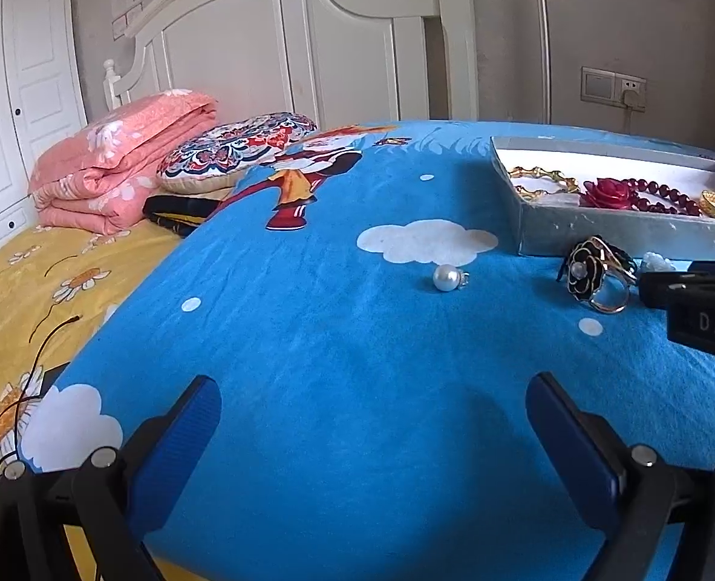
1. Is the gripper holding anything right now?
No, the jaws are open with nothing between them.
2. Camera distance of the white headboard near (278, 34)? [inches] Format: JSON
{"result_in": 34.6}
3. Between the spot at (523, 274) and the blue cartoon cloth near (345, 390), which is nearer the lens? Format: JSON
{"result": "blue cartoon cloth near (345, 390)"}
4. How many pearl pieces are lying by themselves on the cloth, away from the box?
Just one.
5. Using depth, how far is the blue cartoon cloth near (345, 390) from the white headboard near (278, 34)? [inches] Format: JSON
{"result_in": 42.9}
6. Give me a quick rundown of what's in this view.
It's a bedroom with a blue cartoon-print cloth spread out in front of the gripper. A pearl piece and a black-and-gold ring sit on the cloth, next to an open box of jewelry. Folded bedding and a white headboard are behind.
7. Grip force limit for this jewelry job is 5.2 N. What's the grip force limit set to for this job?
It's set to 5.2 N.
